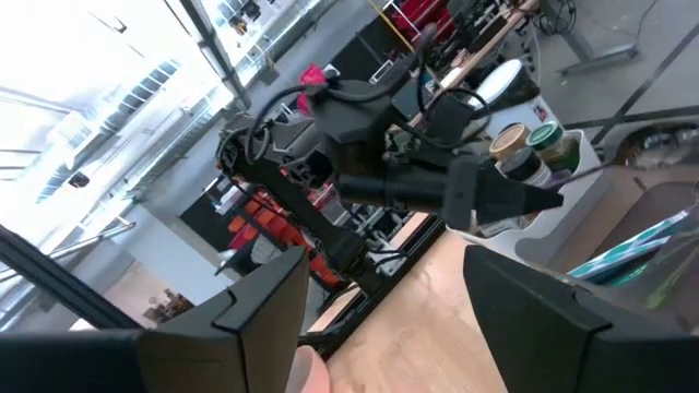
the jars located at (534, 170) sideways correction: right: 21.9 centimetres
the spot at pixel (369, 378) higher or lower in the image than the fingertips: lower
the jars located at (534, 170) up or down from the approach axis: down
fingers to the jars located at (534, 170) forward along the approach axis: 32.9 centimetres
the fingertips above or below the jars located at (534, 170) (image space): below
